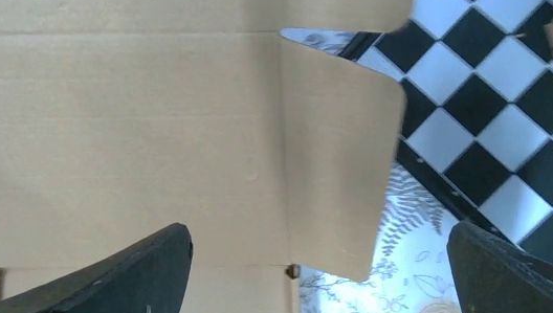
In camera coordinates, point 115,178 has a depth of 26.0 centimetres.
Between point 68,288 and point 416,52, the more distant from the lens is point 416,52.
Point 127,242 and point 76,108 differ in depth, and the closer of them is point 76,108.
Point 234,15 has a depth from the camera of 18.6 centimetres.
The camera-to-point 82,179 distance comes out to 26.1 centimetres.
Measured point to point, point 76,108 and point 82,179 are 5.2 centimetres apart.
